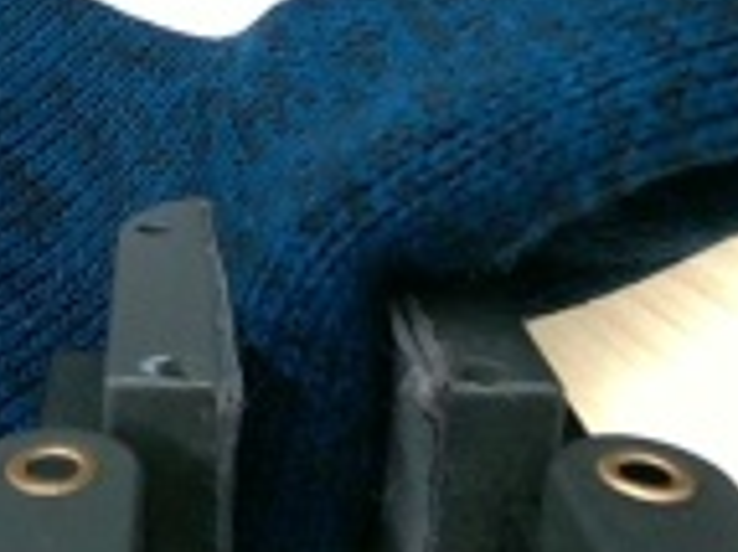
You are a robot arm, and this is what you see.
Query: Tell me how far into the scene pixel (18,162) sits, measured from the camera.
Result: 4.3 in.
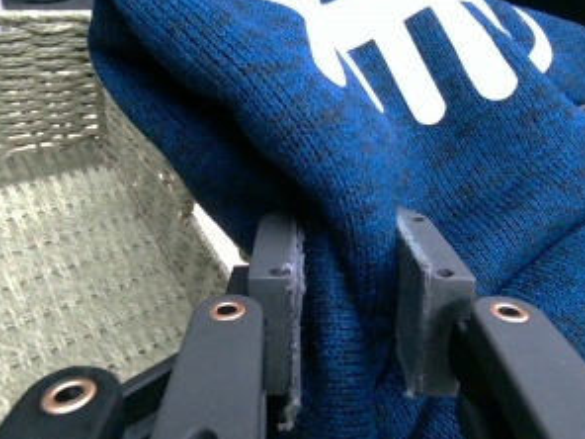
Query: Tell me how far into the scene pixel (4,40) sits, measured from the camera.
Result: 10.7 in.
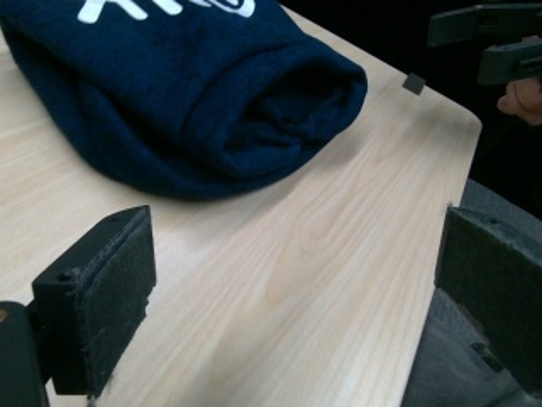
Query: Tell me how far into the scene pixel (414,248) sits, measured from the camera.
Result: 9.0 in.
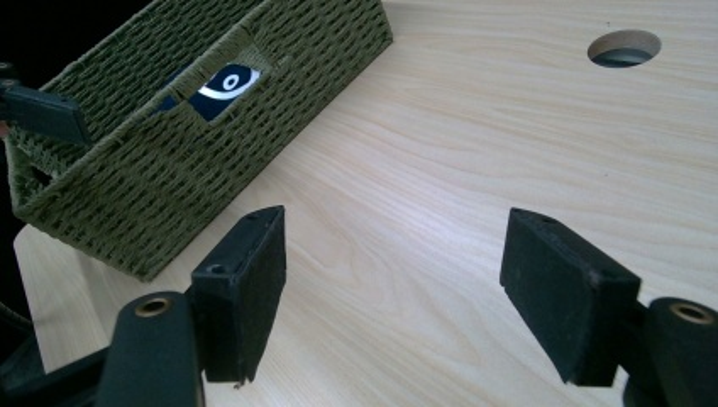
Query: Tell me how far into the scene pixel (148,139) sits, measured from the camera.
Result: 11.9 in.
